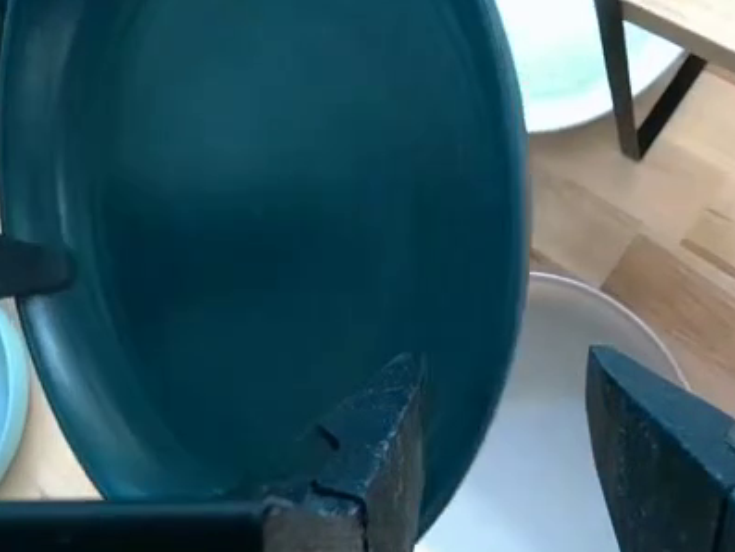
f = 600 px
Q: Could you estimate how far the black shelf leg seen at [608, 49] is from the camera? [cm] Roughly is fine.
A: 22 cm
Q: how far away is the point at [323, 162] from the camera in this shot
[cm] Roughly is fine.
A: 17 cm
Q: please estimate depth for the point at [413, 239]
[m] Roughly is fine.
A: 0.15 m
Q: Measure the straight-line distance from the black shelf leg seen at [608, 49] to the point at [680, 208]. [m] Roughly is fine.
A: 0.13 m
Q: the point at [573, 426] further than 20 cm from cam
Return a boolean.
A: true
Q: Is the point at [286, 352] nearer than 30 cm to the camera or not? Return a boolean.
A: true
